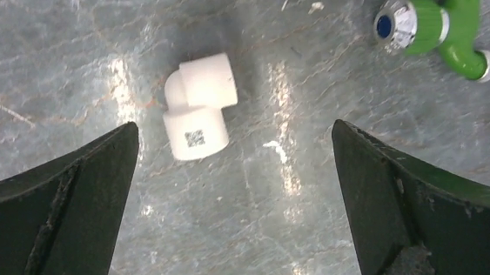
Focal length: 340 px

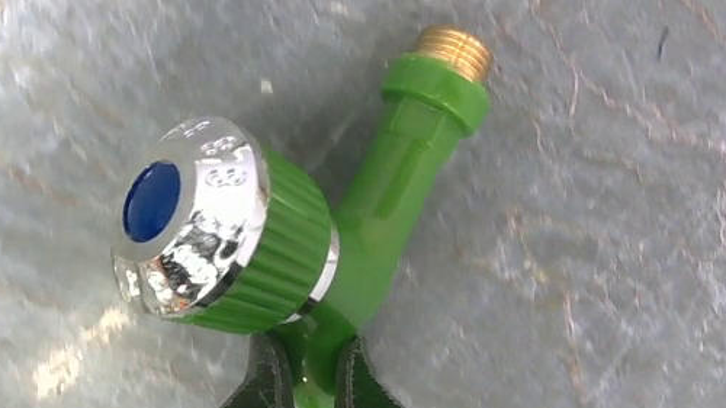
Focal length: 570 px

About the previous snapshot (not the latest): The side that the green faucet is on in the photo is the right.
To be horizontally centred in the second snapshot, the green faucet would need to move right.
